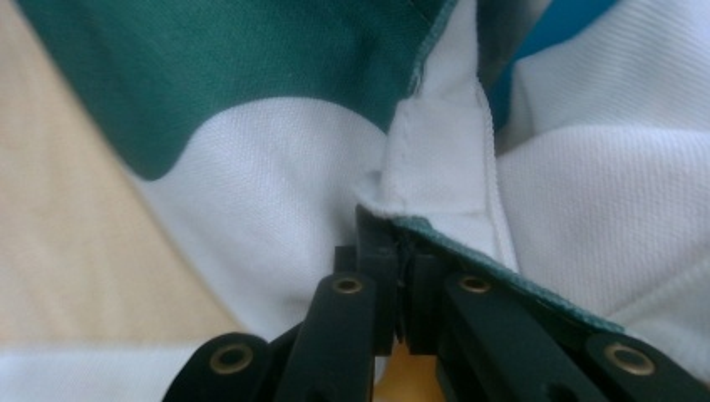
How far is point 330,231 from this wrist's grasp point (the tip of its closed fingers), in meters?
0.017

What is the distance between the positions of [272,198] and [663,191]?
0.090 metres

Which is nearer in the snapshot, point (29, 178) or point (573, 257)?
point (573, 257)

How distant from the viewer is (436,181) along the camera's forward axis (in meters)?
0.083

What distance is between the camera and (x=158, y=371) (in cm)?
12.4

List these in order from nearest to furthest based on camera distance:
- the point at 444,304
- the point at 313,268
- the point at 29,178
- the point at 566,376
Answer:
the point at 566,376
the point at 444,304
the point at 313,268
the point at 29,178

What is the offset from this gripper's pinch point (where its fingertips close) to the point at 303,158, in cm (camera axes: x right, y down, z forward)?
(-2.5, -2.2, 0.3)

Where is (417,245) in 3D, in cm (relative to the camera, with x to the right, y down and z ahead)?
(1.4, 1.0, 8.0)

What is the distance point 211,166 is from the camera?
4.33 inches

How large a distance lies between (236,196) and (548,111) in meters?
0.085

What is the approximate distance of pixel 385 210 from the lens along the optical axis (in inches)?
3.29

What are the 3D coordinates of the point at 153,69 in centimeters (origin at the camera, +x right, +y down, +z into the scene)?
(-7.7, -5.1, 14.0)

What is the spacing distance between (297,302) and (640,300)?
0.080 meters

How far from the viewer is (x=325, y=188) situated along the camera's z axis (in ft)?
0.371

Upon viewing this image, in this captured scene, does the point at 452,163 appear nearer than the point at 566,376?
No

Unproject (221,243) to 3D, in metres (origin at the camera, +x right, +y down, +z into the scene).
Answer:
(-0.040, 0.013, 0.109)

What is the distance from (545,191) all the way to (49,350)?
0.534 ft

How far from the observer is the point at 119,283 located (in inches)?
5.18

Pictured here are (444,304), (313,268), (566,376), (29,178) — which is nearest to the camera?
(566,376)

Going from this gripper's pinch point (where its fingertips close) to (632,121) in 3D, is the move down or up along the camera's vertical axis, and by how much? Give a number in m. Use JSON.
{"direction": "up", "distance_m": 0.025}

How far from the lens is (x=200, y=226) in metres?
0.113

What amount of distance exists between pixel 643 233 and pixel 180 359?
5.40 inches

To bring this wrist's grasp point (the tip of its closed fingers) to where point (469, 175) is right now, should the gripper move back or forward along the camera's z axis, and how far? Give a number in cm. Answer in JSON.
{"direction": "back", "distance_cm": 2.8}

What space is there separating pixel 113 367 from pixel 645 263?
15.6cm

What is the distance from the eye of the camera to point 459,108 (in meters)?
0.088

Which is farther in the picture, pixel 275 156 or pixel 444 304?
pixel 275 156

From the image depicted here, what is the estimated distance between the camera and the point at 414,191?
0.268 ft
